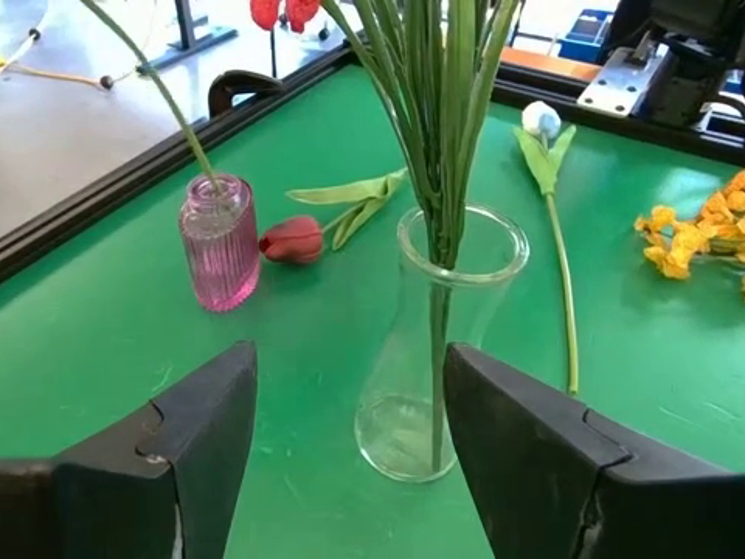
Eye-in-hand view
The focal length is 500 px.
To grab the small pink bottle at (219, 243), should the gripper head left or right in the camera's view?
Answer:
Left
If the goal is to get the small pink bottle at (219, 243) farther from the photo's vertical midline, should I tap its right or left side?
Answer:
Right
